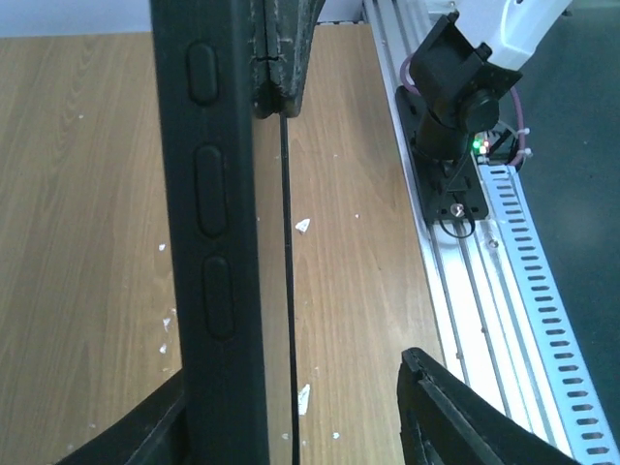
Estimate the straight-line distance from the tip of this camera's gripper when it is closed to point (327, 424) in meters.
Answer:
0.263

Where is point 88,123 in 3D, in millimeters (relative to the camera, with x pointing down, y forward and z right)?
(-141, 470, -275)

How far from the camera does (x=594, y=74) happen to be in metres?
0.517

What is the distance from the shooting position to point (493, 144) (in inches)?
18.08

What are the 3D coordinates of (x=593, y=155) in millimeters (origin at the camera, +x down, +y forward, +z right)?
(-98, 455, 345)

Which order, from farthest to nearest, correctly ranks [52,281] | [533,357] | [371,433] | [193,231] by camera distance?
[52,281] > [533,357] > [371,433] > [193,231]

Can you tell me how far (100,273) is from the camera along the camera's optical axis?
0.383 m

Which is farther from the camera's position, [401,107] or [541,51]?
[541,51]

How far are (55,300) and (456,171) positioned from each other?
432 mm

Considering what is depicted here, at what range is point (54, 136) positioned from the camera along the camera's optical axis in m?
0.461

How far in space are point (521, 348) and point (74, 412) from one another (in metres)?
0.408

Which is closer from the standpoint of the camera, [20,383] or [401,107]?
[20,383]

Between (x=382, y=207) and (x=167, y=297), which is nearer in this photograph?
(x=167, y=297)

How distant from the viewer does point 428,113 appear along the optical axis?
15.38 inches

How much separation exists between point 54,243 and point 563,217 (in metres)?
0.552

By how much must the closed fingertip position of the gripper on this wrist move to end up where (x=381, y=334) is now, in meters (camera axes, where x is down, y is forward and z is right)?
(0.059, 0.264, 0.068)

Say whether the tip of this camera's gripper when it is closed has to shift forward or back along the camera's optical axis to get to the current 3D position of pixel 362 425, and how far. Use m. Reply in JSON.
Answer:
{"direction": "forward", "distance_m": 0.229}

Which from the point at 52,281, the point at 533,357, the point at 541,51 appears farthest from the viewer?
the point at 541,51

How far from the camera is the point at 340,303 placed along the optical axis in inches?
14.66

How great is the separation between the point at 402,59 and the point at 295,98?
508 mm

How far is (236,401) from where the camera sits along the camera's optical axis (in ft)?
0.190

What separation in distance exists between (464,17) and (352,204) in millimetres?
201

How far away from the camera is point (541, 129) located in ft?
1.552

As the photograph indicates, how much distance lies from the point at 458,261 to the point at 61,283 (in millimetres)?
405

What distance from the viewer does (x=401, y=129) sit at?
0.470m

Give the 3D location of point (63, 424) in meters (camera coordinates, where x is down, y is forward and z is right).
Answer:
(0.161, 0.322, -0.210)

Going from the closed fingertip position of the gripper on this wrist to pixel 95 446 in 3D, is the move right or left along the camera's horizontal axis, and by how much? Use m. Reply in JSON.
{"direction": "left", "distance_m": 0.032}
